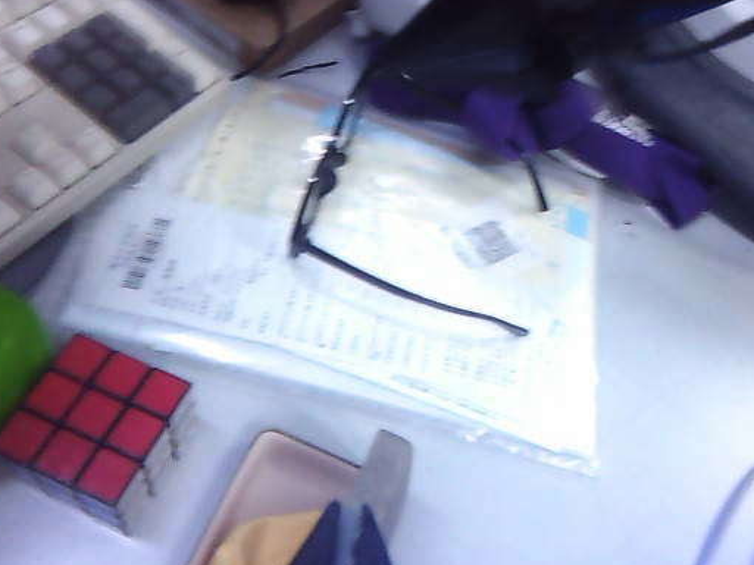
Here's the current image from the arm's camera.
<question>Looking at this frame, how far are the fingertips from the puzzle cube at pixel <94, 411> in inches? Roughly is fine. Return JSON.</question>
<answer>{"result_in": 9}</answer>
